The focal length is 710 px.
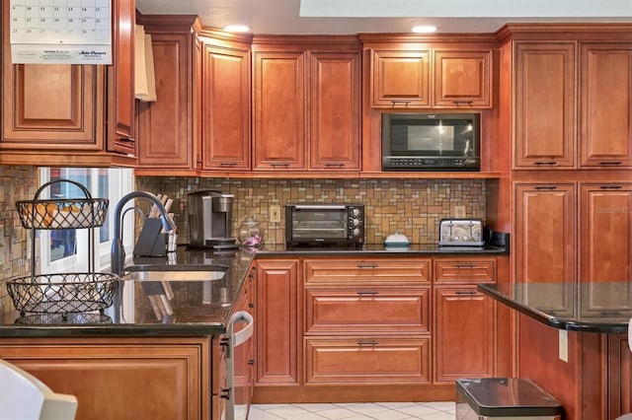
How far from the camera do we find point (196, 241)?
4520 mm

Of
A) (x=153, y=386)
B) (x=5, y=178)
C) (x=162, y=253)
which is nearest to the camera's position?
(x=153, y=386)

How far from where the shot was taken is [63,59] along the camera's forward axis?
2135 mm

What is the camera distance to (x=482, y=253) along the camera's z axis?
14.4ft

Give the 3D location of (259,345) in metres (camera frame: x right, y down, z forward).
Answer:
(-0.35, 0.83, 4.34)

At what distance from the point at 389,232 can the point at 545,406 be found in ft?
8.59

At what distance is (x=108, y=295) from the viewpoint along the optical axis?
213cm

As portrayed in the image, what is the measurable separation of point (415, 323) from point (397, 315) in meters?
0.12

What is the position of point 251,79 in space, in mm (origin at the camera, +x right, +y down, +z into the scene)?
(-420, -849, 4621)

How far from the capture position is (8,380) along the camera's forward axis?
1.07 metres

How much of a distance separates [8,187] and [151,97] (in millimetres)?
1821

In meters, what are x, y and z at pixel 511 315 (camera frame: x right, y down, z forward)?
(1.19, 0.64, 4.36)

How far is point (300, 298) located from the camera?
4344 mm

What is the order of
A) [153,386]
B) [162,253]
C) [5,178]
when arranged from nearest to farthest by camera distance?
[153,386], [5,178], [162,253]

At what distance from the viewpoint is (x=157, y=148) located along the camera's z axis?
4285mm

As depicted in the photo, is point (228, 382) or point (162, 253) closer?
point (228, 382)

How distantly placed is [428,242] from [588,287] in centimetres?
209

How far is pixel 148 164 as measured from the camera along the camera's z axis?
14.0 feet

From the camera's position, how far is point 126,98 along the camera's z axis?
2.38 meters

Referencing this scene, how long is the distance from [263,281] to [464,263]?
124 centimetres

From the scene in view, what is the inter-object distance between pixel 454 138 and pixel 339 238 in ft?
3.25

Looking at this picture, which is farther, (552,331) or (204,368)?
(552,331)

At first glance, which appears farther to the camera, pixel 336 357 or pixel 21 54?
pixel 336 357
